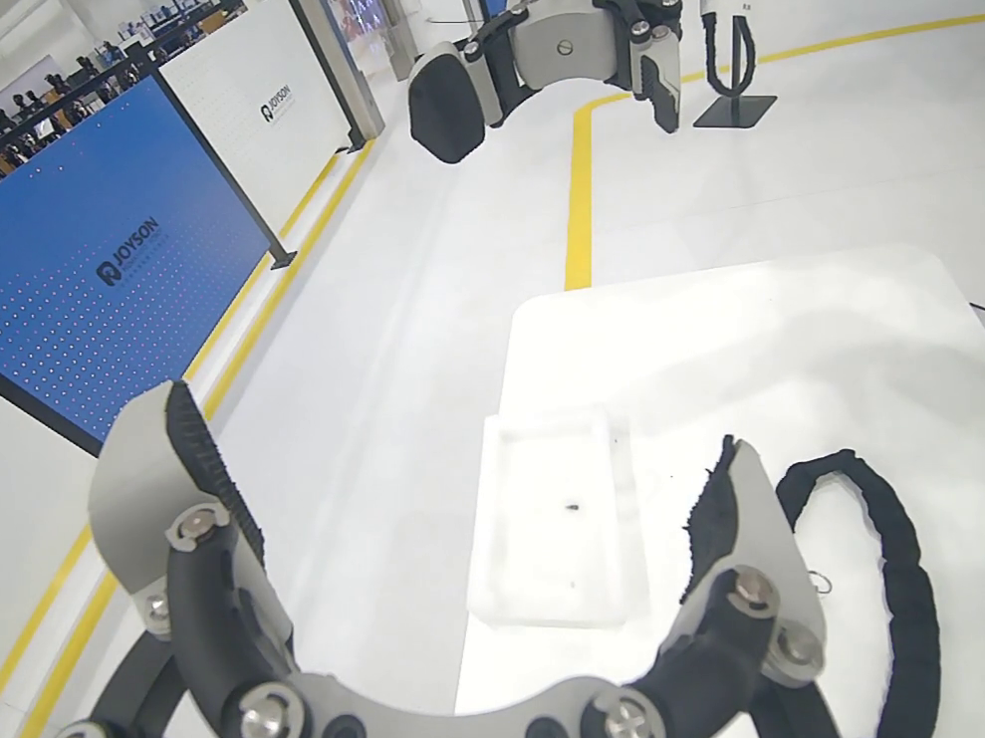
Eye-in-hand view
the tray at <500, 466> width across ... 18.6 centimetres
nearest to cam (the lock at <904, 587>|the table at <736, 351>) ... the lock
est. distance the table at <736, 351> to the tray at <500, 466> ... 35.4 centimetres
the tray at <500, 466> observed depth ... 62.1 centimetres
